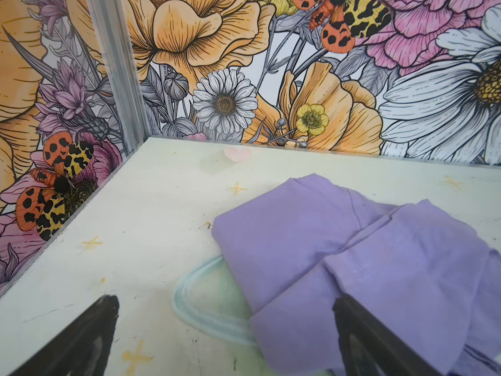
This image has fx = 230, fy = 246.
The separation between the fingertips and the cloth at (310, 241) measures 11.5 centimetres.
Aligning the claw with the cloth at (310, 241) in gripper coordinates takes 7.1 centimetres right and 3.6 centimetres down.
